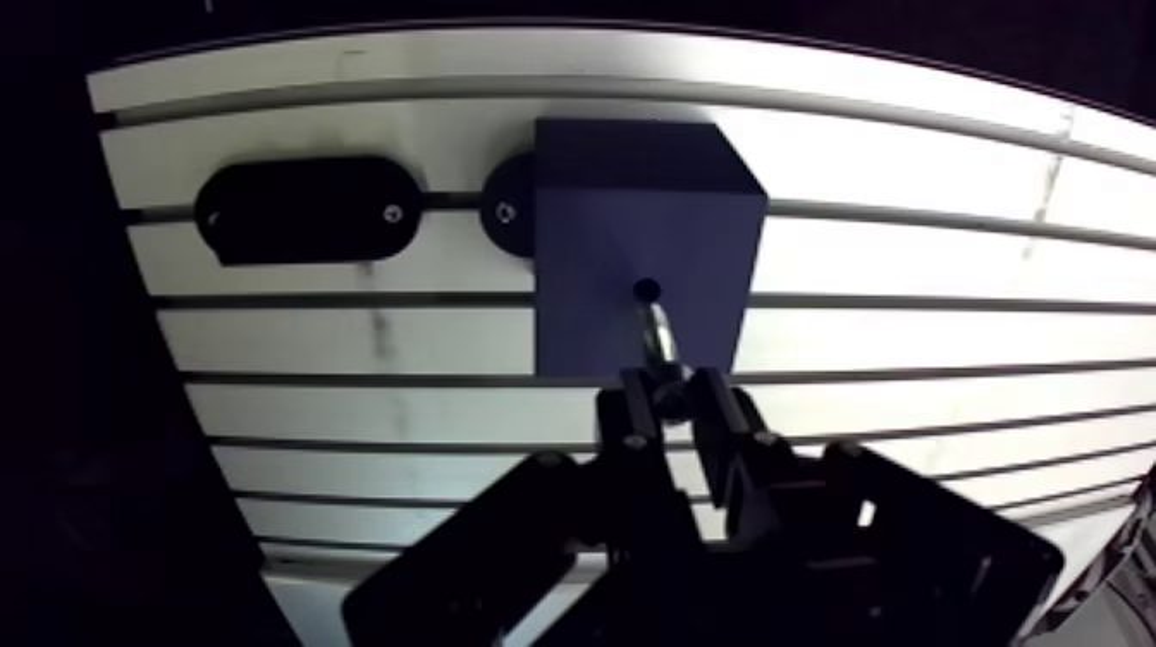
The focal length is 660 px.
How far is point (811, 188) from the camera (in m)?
0.27
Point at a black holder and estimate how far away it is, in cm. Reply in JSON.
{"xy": [327, 210], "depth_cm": 26.0}
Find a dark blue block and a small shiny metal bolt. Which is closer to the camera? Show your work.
Dark blue block: pixel (652, 198), depth ≈ 20.1 cm
Small shiny metal bolt: pixel (508, 212), depth ≈ 26.6 cm
Compare the depths: 20.1 < 26.6
Closer: dark blue block
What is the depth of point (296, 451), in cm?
36.3
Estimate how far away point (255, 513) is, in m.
0.40
